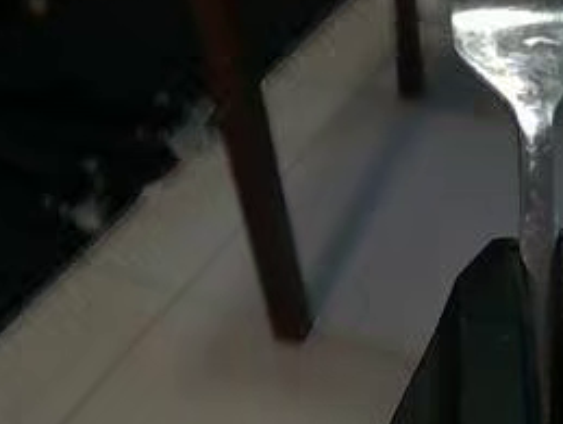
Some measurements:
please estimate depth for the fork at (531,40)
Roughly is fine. 11 cm
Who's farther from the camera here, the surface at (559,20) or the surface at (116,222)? The surface at (116,222)
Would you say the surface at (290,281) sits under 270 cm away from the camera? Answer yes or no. Yes
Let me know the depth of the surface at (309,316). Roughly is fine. 113 cm
